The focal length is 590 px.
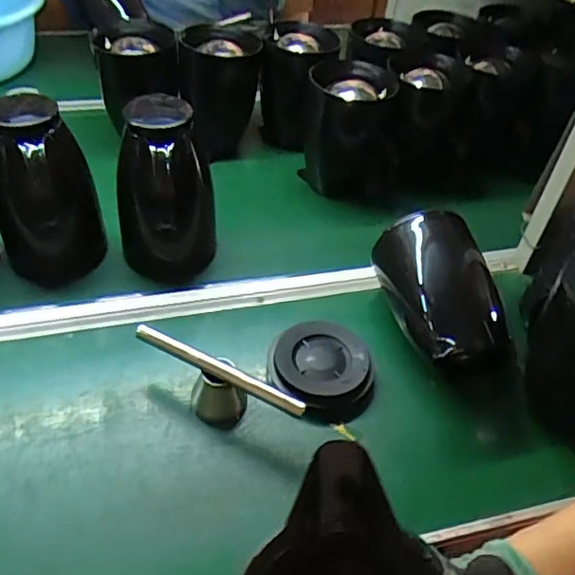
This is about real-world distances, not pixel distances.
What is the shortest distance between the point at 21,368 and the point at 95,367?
0.273ft

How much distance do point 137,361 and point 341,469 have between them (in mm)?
502

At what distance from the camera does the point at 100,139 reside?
1089mm

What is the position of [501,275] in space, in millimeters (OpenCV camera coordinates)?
(309, -17, 845)

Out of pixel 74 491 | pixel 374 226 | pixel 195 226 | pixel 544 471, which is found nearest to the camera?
pixel 74 491

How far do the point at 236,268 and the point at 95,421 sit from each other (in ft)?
1.054

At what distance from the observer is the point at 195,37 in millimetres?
930

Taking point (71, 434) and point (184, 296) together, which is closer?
point (71, 434)

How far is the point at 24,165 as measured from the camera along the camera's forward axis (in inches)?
25.93

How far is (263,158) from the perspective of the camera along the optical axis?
1.023 meters

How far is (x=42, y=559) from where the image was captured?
52.7 cm

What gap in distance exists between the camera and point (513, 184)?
3.486 ft

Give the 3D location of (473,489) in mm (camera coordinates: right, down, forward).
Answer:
(198, 214, 620)

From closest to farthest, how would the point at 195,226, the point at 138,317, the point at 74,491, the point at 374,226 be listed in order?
1. the point at 74,491
2. the point at 138,317
3. the point at 195,226
4. the point at 374,226

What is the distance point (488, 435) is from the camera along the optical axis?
0.644 metres

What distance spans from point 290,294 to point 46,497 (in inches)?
14.95

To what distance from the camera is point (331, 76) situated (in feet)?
3.101

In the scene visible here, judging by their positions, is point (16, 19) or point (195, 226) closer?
point (195, 226)

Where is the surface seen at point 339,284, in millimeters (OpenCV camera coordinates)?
(71, -5, 806)

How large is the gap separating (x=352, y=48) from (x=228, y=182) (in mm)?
300

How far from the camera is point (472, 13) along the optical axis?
1.119m

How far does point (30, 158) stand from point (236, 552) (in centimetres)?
47.3

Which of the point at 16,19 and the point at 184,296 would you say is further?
the point at 16,19
